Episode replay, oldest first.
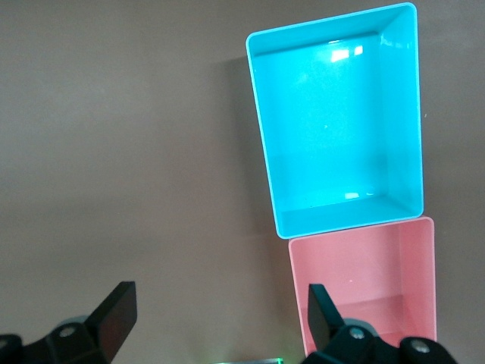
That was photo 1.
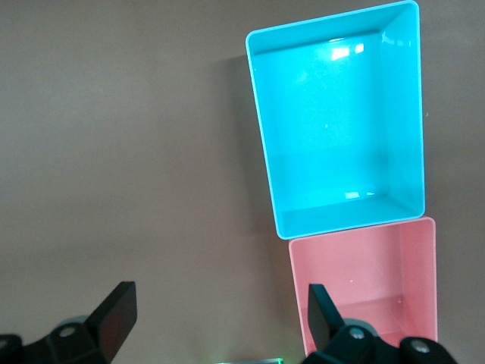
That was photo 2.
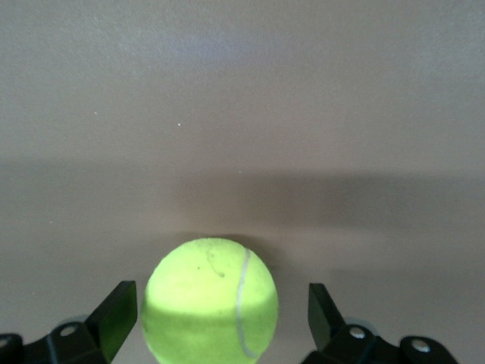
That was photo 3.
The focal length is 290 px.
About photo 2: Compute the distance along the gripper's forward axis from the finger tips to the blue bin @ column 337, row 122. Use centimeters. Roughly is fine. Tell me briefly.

38 centimeters along the approach axis.

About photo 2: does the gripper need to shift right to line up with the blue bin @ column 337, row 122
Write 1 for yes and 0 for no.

1

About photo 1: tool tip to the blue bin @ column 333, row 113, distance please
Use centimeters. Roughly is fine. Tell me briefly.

approx 45 centimeters

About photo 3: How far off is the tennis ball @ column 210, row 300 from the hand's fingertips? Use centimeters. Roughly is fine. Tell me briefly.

It measures 3 centimeters.

